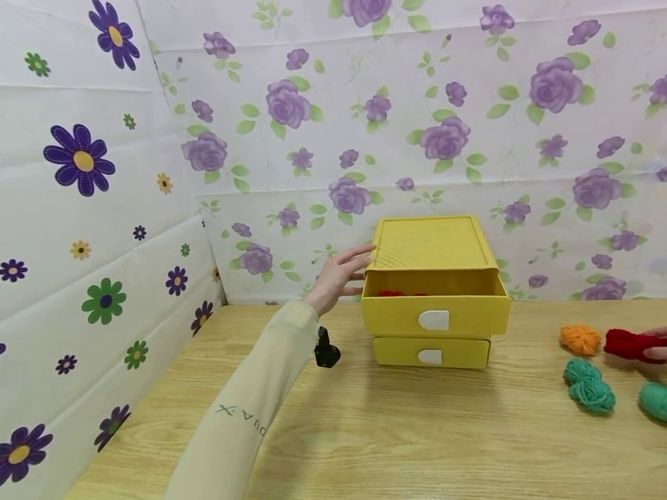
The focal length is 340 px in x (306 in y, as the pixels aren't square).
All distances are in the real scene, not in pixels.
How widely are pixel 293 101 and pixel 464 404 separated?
2.071 feet

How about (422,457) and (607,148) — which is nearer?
(422,457)

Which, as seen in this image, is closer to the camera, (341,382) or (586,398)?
(586,398)

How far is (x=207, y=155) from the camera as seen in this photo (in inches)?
26.47

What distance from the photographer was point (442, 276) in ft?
1.794

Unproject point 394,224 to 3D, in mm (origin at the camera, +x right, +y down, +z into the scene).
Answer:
(116, -54, 637)

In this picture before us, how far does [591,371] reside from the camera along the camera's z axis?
48.2cm

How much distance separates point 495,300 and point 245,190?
51.8 cm

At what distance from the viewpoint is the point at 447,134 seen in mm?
605

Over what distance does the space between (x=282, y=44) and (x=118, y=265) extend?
474 millimetres

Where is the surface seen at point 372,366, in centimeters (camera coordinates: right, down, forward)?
(7.1, 22.9, 60.3)

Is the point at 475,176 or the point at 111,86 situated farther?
the point at 475,176

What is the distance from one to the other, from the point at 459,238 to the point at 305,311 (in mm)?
294

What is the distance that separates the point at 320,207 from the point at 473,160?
31.1 cm

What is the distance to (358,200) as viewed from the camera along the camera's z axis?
693 mm

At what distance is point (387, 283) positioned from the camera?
57.4 cm

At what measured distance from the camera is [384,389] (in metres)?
0.552

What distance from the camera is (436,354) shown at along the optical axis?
1.798 ft

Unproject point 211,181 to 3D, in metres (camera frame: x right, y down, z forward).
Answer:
(-0.242, -0.152, 0.695)

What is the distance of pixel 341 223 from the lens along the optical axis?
0.717 metres

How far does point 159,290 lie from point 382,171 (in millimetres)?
473

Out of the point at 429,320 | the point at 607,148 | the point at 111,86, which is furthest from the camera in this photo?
the point at 607,148

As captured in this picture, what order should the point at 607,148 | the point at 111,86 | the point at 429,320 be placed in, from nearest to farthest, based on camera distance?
the point at 429,320, the point at 111,86, the point at 607,148
